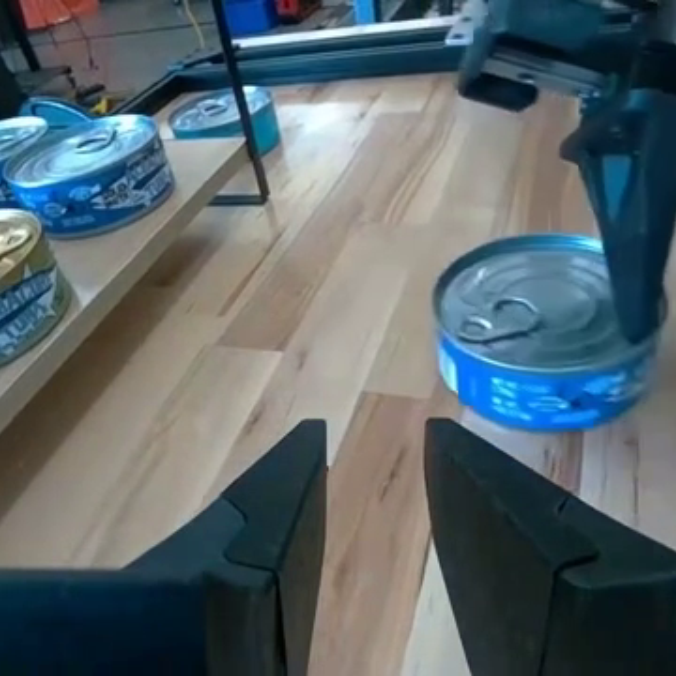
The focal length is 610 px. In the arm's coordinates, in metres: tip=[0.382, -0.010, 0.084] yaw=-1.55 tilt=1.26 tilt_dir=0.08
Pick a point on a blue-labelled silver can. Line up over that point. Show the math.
Blue-labelled silver can: pixel (545, 338)
Going straight down, the gripper lands: below the picture
Error right in the picture ≈ 0.056 m
Error up in the picture ≈ 0.097 m
Picture right, in the arm's axes = (cos(yaw), sin(yaw)) = (cos(-1.55), sin(-1.55)) = (0.021, -1.000)
Picture up, in the arm's axes = (-sin(yaw), cos(yaw)) = (1.000, 0.021)
Move = error right × picture right + error up × picture up = 0.056 × (0.021, -1.000) + 0.097 × (1.000, 0.021) = (0.098, -0.054) m
Goal = tip + move = (0.382, -0.010) + (0.098, -0.054) = (0.480, -0.064) m
Length of the move = √(0.098² + (-0.054)²) = 0.112 m
Lined up already (within 0.02 m)? 0.112 ≥ 0.02, so no
